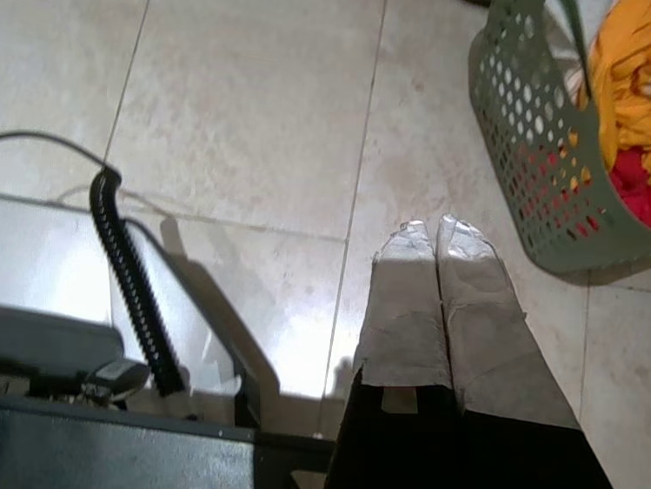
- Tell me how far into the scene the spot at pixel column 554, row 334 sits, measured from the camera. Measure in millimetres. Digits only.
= 718
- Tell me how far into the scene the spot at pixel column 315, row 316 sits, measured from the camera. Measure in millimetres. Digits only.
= 711
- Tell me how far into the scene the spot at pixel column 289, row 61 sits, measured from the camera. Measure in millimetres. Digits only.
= 791
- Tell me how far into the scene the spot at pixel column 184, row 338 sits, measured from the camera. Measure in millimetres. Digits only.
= 478
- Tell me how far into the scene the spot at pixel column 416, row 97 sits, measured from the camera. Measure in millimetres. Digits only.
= 777
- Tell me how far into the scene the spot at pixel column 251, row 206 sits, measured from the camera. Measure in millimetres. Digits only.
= 745
